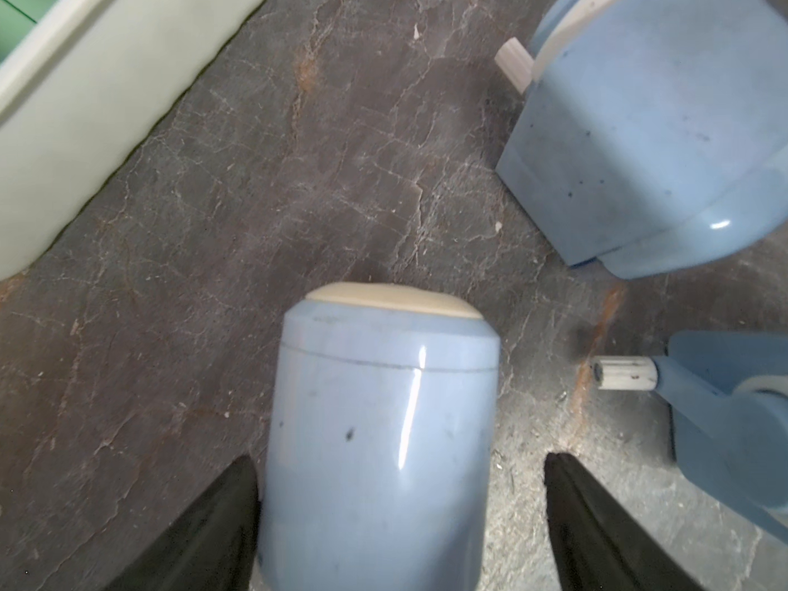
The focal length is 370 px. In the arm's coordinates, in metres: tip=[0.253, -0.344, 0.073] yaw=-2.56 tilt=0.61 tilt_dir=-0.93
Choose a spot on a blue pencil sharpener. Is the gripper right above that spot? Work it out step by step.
Blue pencil sharpener: pixel (691, 122)
Going straight down, the gripper lands at: (397, 478)
Gap right in the picture ≈ 0.070 m
Gap up in the picture ≈ 0.081 m
Picture right, in the arm's axes = (cos(yaw), sin(yaw)) = (cos(-2.56), sin(-2.56)) = (-0.836, -0.549)
Picture up, in the arm's axes = (-sin(yaw), cos(yaw)) = (0.549, -0.836)
Move = gap right * picture right + gap up * picture up = 0.070 * (-0.836, -0.549) + 0.081 * (0.549, -0.836) = (-0.014, -0.106) m
Target = tip + move = (0.253, -0.344) + (-0.014, -0.106) = (0.239, -0.450) m
Distance to move = sqrt((-0.014)^2 + (-0.106)^2) = 0.107 m
Lined up (within 0.02 m)? 0.107 >= 0.02, so no
